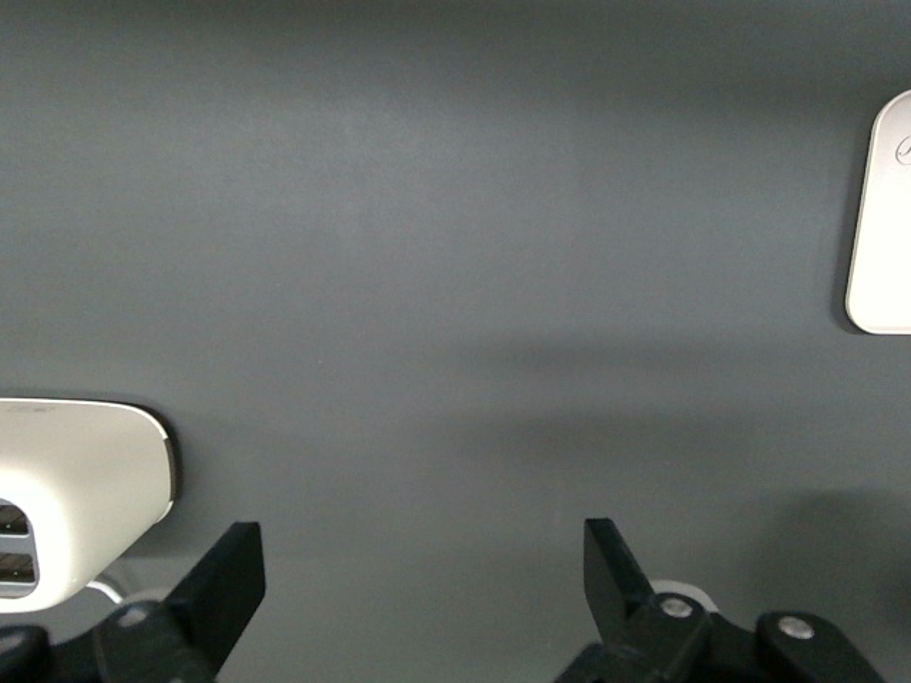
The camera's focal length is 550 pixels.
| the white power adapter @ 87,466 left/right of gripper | left |
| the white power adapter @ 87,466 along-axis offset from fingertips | 29 centimetres |
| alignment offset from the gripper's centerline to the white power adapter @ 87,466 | left by 30 centimetres / down by 6 centimetres |
